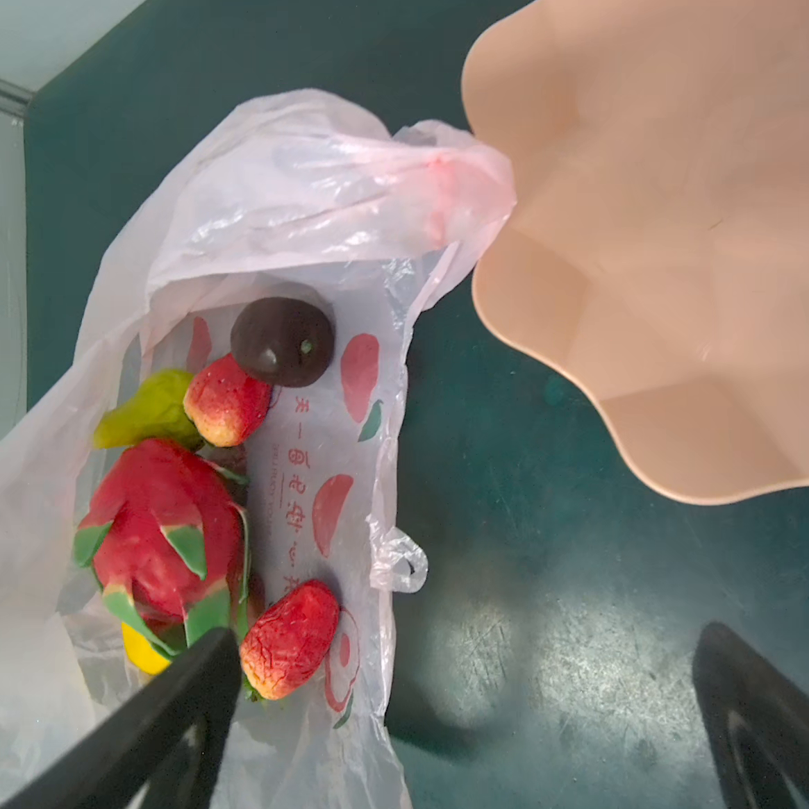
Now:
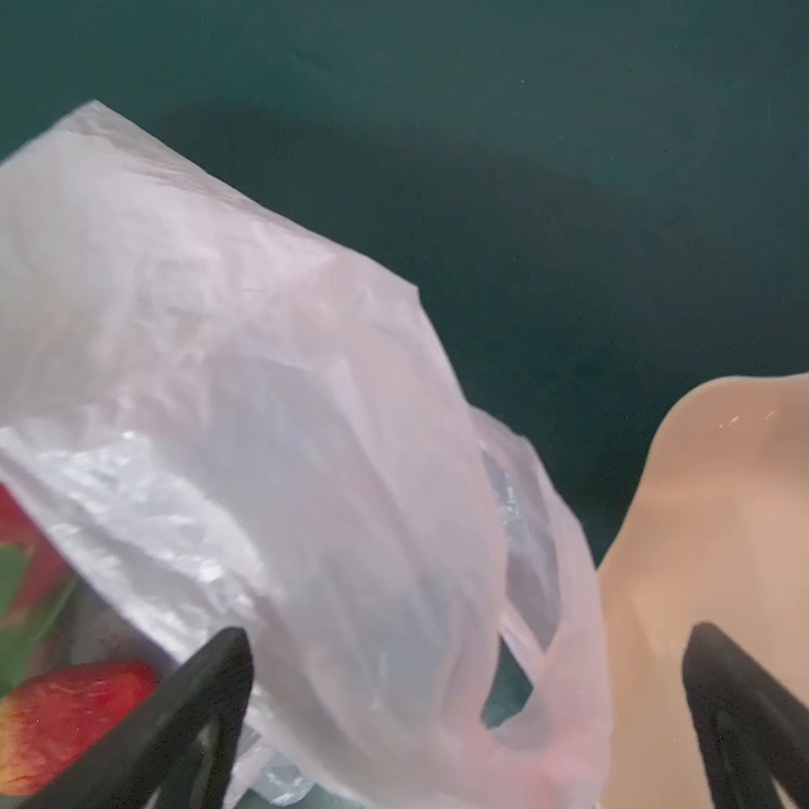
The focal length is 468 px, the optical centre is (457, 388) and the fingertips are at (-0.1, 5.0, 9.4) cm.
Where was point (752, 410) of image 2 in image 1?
[541, 44]
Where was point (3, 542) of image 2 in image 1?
[180, 525]
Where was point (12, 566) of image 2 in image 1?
[194, 539]
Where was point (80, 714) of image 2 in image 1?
[288, 626]
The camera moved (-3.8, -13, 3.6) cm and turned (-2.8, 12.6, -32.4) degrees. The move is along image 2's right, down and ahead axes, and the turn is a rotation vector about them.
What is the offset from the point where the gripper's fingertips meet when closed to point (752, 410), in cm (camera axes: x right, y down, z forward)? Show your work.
In image 1: (541, 44)
Lens distortion: small
Corrected for the turn = (541, 44) rotated by (2.8, -12.6, 32.4) degrees = (616, 100)
Parallax in y = 100 - 410 = -310 px
Pixels from centre = 100 - 388 = -288 px
Depth = (focal length * move down - pixels from centre * move ahead) / parallax = (468 * (-13) - (-288) * 3.6) / (-310) = (-6084 - (-1036.8)) / (-310) = -5047.2 / (-310) = 16.3 cm
Right of the camera = (x - centre x) * depth / focal length = (752 - 457) * 16.3 / 468 = 10.3 cm
Down from the camera = (y - centre y) * depth / focal length = (410 - 388) * 16.3 / 468 = 0.8 cm
From the fingertips = (right, down, depth) - fingertips = (10.3, 0.8, 16.3) - (-0.1, 5.0, 9.4) = (10.4, -4.2, 6.9) cm
Between the fingers? no
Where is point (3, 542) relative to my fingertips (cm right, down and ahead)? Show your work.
In image 1: (180, 525)
Lens distortion: small
Corrected for the turn = (180, 525) rotated by (2.8, -12.6, 32.4) degrees = (-8, 293)
Parallax in y = 293 - 542 = -249 px
Pixels from centre = 293 - 388 = -95 px
Depth = (focal length * move down - pixels from centre * move ahead) / parallax = (468 * (-13) - (-95) * 3.6) / (-249) = (-6084 - (-342)) / (-249) = -5742 / (-249) = 23.1 cm
Right of the camera: about -22.6 cm
Down from the camera: about 7.2 cm
From the fingertips = (right, down, depth) - fingertips = (-22.6, 7.2, 23.1) - (-0.1, 5.0, 9.4) = (-22.5, 2.2, 13.7) cm
Between the fingers? no
